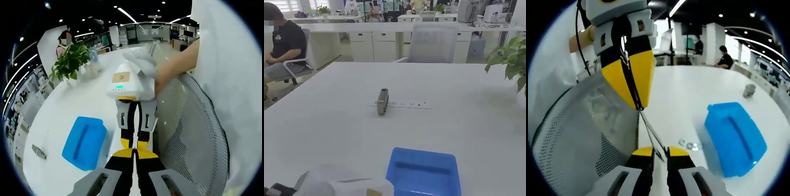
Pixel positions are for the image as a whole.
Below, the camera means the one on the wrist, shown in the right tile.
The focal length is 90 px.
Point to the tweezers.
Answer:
[644,121]

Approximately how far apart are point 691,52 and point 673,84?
2.073 meters

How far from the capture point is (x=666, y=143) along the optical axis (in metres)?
0.168

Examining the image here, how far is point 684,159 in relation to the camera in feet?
0.224

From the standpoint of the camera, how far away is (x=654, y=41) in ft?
0.219

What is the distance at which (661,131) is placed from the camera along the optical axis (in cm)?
19.4

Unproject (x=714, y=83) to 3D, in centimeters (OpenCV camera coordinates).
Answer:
(30.0, -11.6, 40.0)

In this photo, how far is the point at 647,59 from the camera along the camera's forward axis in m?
0.061

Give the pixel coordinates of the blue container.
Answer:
(734, 136)

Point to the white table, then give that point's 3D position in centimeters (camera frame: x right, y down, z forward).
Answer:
[684, 94], at (8.9, -3.6, 31.3)

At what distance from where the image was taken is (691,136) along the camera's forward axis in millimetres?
175

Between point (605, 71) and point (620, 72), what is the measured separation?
0.017 m

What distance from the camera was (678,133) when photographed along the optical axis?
186mm

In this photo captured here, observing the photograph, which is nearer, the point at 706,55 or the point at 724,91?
the point at 724,91

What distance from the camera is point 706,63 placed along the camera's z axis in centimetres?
357.5

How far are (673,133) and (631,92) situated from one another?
15.3 cm

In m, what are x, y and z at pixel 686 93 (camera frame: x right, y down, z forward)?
(0.098, -0.040, 0.319)

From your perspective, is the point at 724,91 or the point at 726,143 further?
the point at 724,91

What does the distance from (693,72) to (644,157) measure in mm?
575
